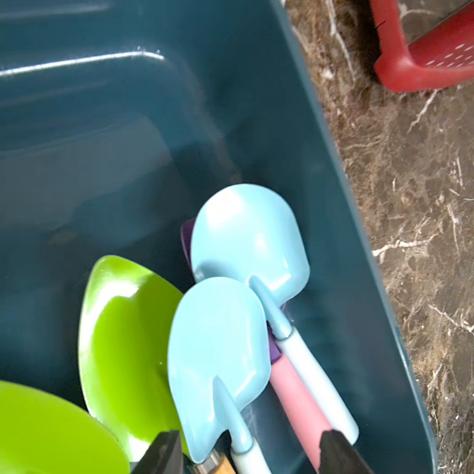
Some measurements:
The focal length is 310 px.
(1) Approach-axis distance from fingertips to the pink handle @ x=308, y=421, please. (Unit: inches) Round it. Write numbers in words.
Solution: three inches
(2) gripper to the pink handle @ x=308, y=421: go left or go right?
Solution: right
